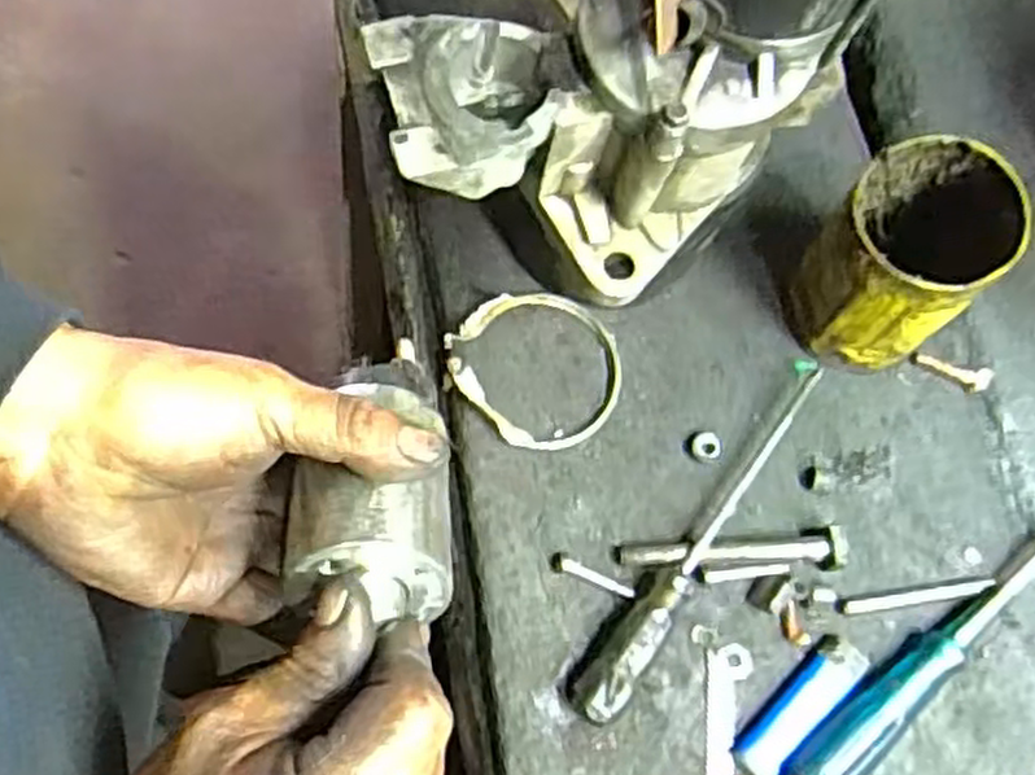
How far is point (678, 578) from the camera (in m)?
0.48
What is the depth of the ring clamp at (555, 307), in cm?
51.9
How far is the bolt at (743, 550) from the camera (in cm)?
49.2
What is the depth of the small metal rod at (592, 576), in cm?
49.4
